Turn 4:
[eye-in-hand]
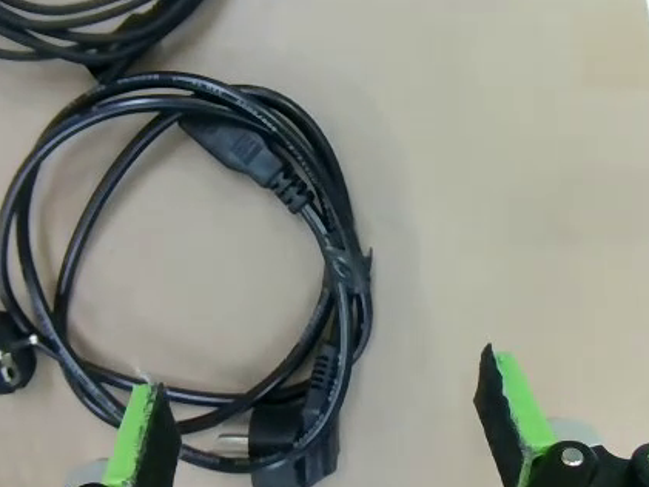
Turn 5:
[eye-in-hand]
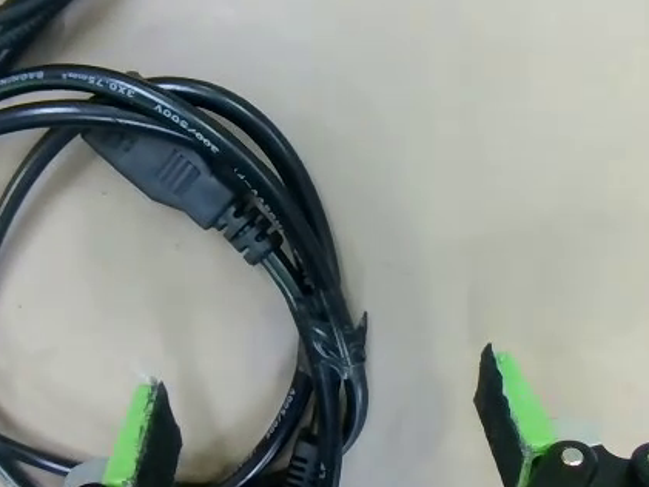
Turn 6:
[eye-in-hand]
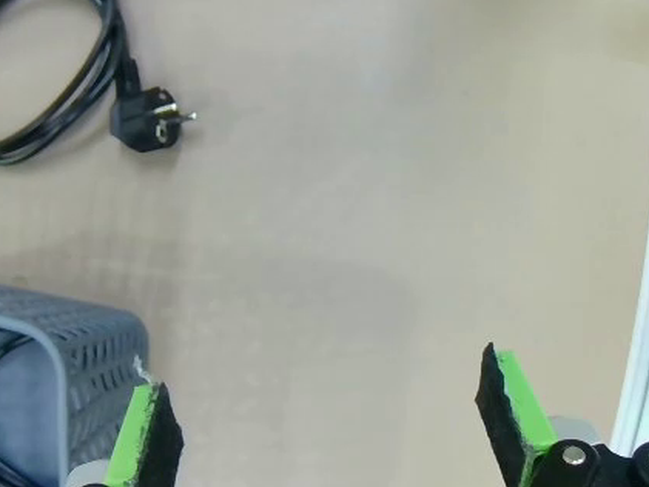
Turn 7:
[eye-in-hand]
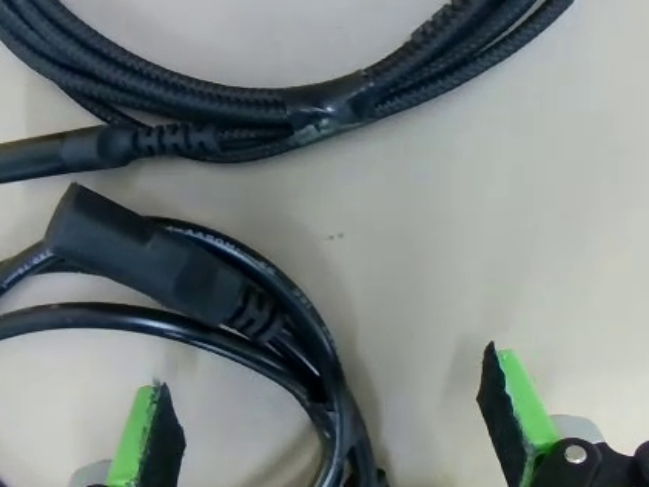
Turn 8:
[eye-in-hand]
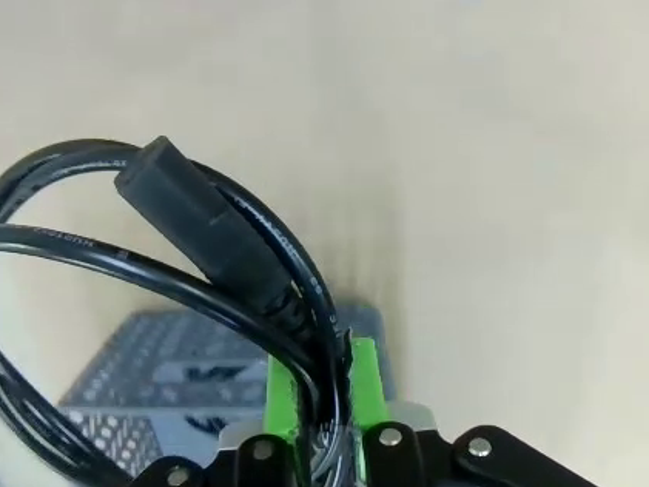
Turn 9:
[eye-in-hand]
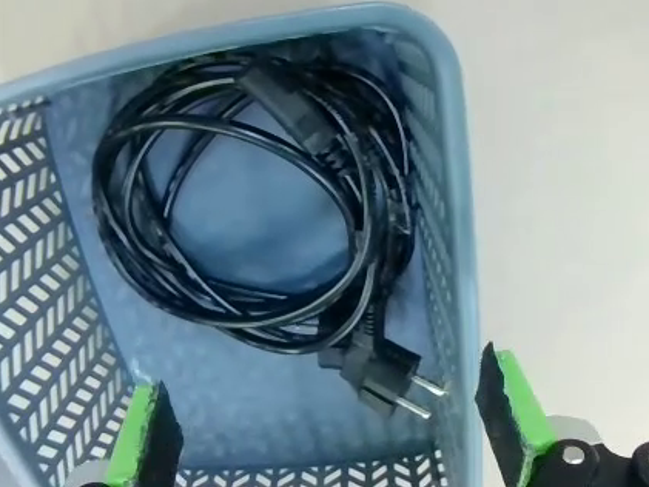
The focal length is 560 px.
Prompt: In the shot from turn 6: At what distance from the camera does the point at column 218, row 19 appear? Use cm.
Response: 33.7 centimeters

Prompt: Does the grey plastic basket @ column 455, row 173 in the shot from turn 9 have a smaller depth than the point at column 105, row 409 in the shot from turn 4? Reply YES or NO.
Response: YES

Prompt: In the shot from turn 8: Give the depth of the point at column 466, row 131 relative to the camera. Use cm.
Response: 34.2 centimeters

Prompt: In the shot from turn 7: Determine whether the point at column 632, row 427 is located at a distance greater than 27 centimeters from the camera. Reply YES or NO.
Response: NO

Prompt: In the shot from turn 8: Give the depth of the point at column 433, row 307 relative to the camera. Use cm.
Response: 39.6 centimeters

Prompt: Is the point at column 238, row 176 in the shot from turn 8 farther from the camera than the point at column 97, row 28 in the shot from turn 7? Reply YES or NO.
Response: YES

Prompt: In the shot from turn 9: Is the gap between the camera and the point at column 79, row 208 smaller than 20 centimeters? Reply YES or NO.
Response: NO

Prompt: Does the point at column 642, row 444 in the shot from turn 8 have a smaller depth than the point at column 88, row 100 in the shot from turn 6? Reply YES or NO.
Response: NO

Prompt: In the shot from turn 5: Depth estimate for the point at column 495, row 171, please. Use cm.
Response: 15.3 centimeters

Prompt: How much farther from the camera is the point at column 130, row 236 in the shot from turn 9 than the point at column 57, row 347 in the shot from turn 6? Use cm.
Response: 8.5 centimeters

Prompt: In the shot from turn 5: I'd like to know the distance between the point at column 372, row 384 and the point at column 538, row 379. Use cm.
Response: 5.4 centimeters

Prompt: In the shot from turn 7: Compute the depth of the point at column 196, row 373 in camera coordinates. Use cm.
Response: 16.0 centimeters

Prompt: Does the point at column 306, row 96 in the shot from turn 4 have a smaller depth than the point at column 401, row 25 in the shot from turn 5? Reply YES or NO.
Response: NO

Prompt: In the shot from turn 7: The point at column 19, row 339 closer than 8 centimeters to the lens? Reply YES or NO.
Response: NO

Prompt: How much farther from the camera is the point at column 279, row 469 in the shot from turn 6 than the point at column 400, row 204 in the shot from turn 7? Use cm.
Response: 19.3 centimeters

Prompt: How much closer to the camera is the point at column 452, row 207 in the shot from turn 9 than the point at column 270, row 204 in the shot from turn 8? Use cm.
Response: 20.0 centimeters

